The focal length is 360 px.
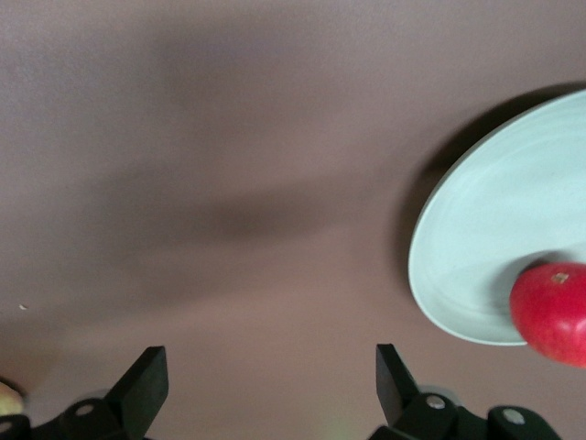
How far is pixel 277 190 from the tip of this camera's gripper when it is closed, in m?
0.127

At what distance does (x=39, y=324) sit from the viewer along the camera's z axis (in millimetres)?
332

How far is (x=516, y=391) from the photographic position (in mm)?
407

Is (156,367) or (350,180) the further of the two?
(350,180)

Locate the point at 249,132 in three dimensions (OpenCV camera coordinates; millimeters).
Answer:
(-31, -60, 237)

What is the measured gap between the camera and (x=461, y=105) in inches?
9.03

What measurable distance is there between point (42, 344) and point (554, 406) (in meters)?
0.577

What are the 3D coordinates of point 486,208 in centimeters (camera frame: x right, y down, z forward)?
(14.3, -1.0, 26.4)

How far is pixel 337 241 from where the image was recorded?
0.286m

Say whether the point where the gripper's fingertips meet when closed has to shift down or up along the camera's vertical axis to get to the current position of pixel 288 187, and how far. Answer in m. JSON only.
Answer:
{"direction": "up", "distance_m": 0.085}

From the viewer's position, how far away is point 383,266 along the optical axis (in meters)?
0.301

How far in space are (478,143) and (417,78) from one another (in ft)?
0.182

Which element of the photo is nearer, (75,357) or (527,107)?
(527,107)

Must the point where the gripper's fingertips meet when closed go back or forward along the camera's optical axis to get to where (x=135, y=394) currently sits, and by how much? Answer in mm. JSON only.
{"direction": "back", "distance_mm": 45}

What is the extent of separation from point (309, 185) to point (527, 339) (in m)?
0.217

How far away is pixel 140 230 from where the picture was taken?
27.7 centimetres

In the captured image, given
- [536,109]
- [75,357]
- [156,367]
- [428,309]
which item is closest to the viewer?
[156,367]

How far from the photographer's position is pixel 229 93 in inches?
8.80

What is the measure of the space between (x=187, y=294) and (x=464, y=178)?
0.802ft

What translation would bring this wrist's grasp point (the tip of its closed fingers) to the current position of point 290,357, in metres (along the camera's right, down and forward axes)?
(0.006, 0.080, 0.200)

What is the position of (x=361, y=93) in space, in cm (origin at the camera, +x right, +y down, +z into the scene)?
(4.2, -8.2, 22.5)

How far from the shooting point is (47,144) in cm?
23.9

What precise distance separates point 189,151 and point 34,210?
0.133m

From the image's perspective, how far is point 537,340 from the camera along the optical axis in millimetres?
275

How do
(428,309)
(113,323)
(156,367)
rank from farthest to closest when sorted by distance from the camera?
(113,323)
(428,309)
(156,367)

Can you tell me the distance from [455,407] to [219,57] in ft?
0.688
